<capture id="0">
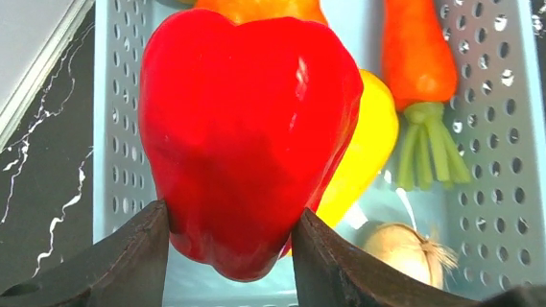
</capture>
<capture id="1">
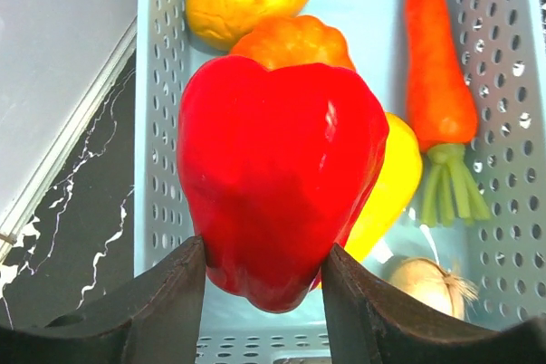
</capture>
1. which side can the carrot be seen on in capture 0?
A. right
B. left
A
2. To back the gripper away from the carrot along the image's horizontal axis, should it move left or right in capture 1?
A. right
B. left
B
